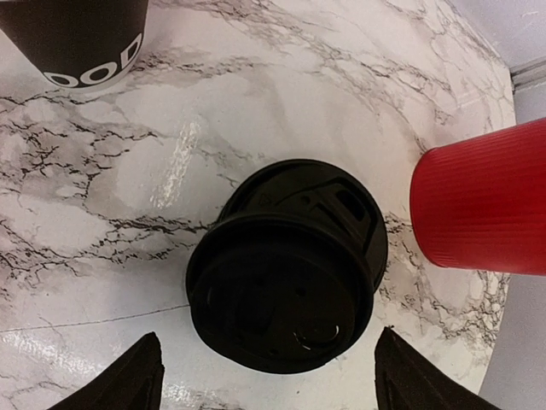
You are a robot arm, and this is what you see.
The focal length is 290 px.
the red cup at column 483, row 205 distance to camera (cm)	15.2
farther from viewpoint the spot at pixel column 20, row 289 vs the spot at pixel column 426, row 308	spot at pixel column 426, row 308
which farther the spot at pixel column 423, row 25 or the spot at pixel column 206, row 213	spot at pixel column 423, row 25
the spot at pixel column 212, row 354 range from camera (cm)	15.0
